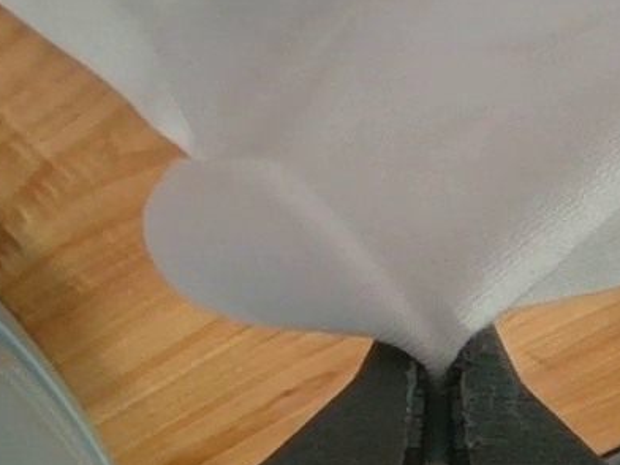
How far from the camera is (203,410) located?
9.77 inches

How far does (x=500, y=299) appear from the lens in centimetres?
14.1

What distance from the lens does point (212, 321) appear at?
0.23 m

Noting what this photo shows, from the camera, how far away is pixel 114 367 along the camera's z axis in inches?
9.18

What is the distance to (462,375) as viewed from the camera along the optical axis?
11.0cm

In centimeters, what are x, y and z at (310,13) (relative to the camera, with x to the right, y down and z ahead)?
(0.1, -3.6, 16.9)

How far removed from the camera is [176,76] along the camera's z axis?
179 mm

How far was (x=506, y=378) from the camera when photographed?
0.11 m

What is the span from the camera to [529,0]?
155 mm

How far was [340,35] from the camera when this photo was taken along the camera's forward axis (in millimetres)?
167

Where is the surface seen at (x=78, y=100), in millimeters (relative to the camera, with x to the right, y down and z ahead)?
(-39, -23, 184)

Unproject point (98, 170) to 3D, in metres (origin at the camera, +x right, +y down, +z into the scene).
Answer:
(-0.038, -0.012, 0.194)
